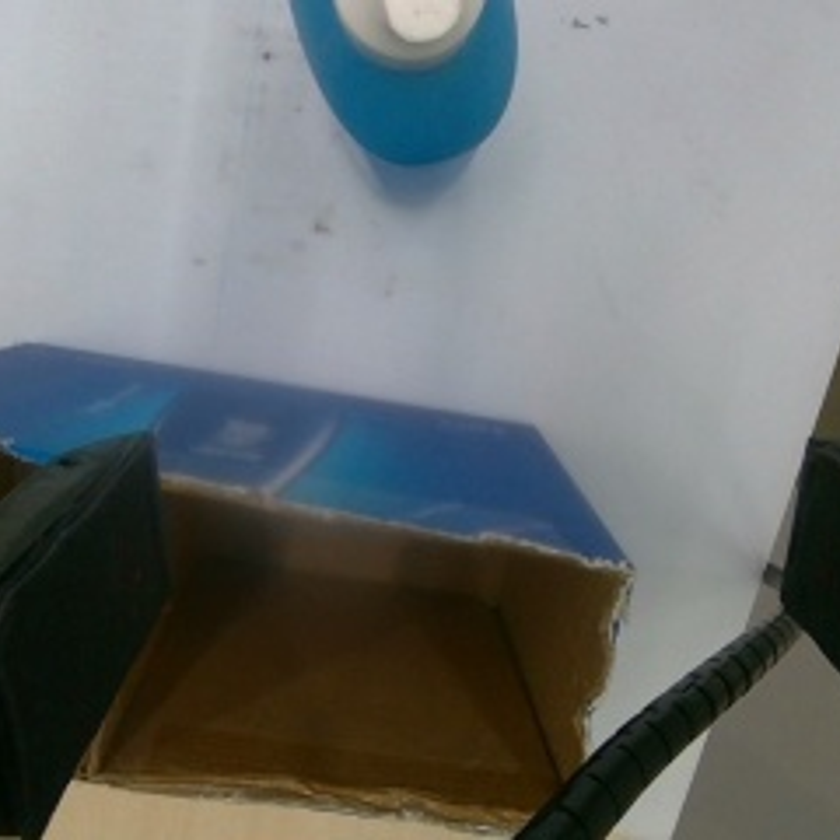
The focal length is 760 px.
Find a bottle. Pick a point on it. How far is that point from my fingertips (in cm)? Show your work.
Where the fingertips would meet: pixel (463, 471), depth ≈ 11.4 cm
Bottle: pixel (411, 71), depth ≈ 16.5 cm
Ahead = object depth − fingertip depth = 16.5 − 11.4 = 5.1 cm
Right of the fingertips ≈ -0.7 cm
Down from the fingertips ≈ -8.4 cm
Total distance = √(ahead² + right² + down²) = √(5.1² + (-0.7)² + (-8.4)²) = 9.9 cm
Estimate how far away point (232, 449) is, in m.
0.246
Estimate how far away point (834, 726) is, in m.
1.272
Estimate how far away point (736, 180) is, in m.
0.357
